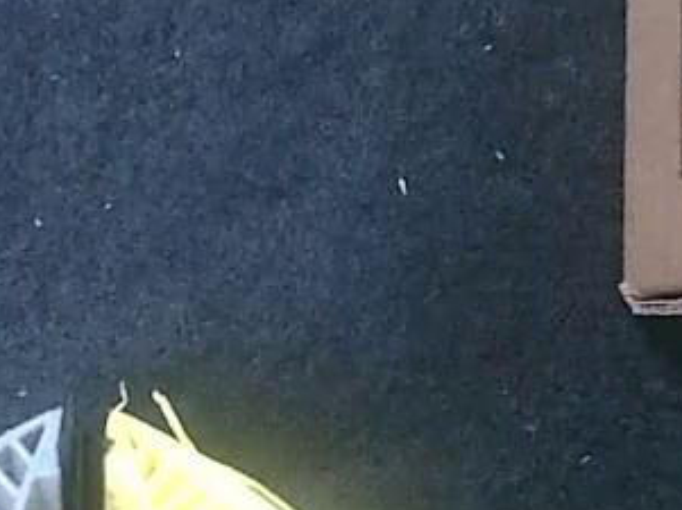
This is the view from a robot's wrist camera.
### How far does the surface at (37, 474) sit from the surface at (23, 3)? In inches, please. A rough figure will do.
Around 3 inches.

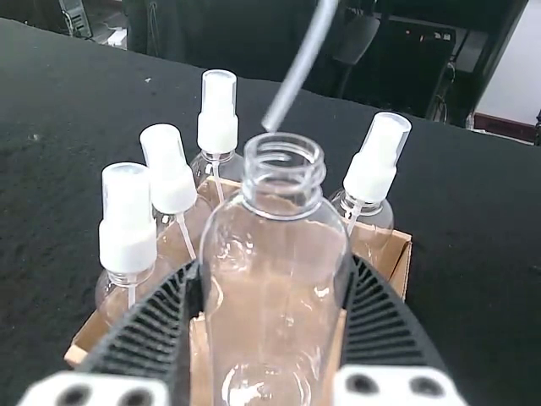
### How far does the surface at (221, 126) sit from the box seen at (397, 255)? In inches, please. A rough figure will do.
Around 5 inches.

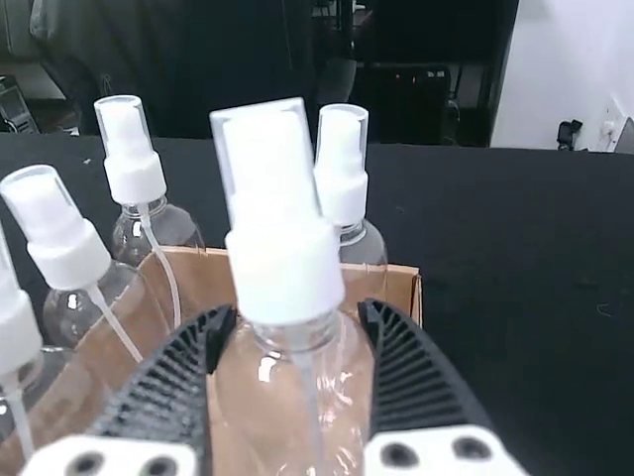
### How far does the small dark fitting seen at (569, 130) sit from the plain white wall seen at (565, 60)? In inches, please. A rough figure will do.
Around 8 inches.

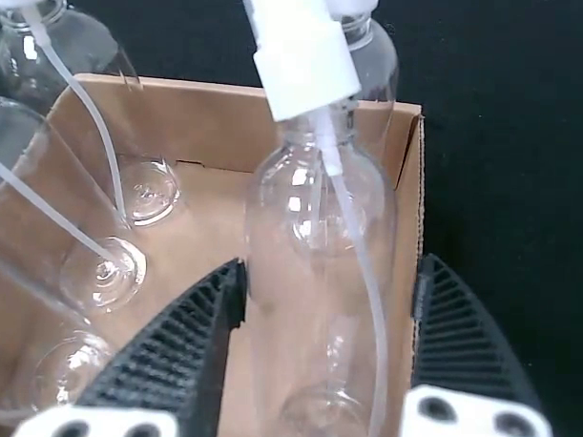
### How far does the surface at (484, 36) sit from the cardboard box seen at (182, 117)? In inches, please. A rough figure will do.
Around 8 inches.

